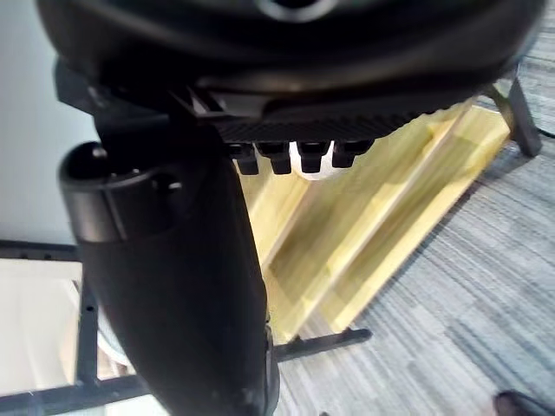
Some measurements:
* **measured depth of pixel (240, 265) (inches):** 2.4
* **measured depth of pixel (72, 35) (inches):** 1.6
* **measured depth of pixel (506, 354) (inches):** 18.9
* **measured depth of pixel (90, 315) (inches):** 14.3
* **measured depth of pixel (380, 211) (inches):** 16.1
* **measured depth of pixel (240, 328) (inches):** 2.5
